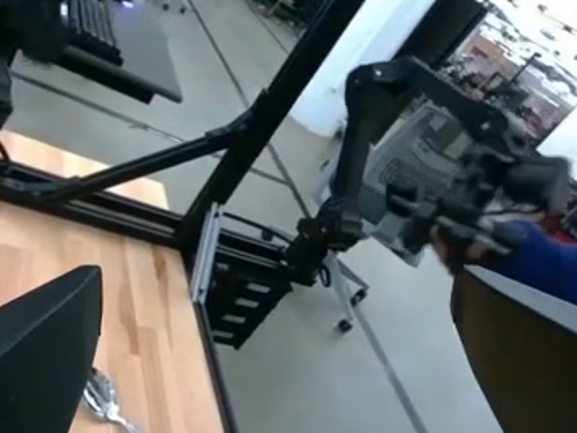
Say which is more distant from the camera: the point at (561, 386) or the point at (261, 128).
the point at (261, 128)
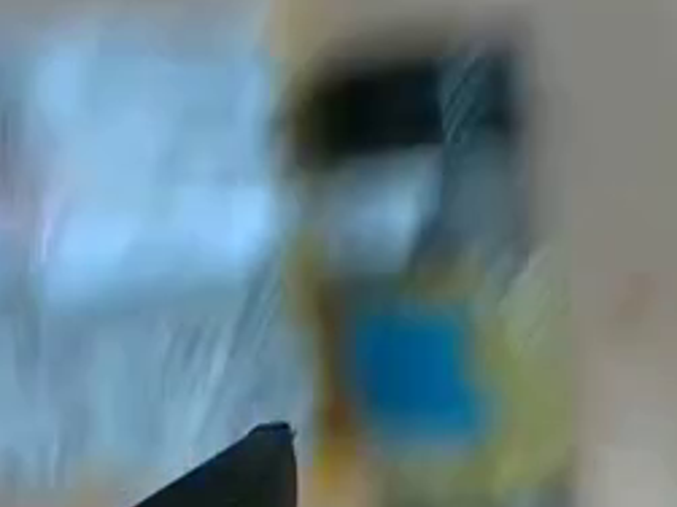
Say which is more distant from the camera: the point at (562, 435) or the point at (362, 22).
the point at (362, 22)
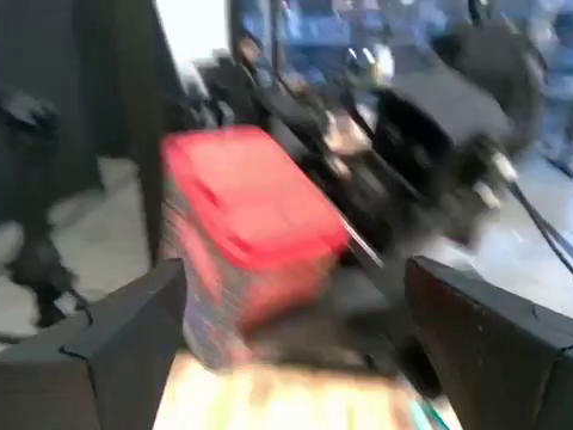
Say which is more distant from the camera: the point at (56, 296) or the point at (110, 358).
the point at (56, 296)
